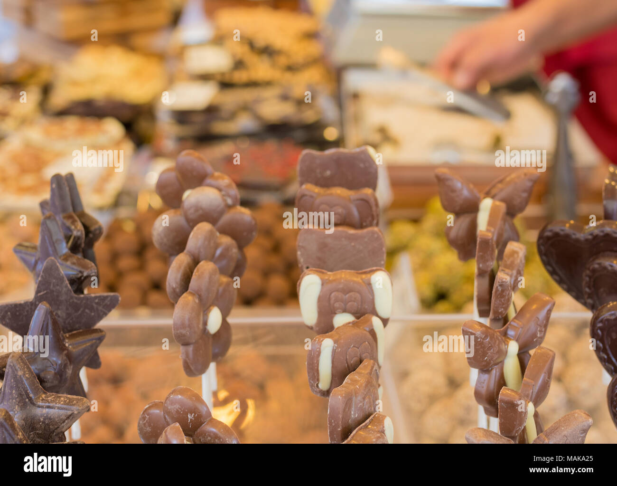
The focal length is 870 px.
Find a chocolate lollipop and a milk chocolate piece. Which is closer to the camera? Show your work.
Chocolate lollipop: at (506, 350), depth ≈ 45.1 cm
Milk chocolate piece: at (471, 203), depth ≈ 50.2 cm
Comparison: 45.1 < 50.2
Closer to the camera: chocolate lollipop
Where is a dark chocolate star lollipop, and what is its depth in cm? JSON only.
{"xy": [73, 216], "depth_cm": 51.1}
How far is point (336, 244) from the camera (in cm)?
48.9
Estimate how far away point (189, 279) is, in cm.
48.7
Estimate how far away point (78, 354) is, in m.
0.472
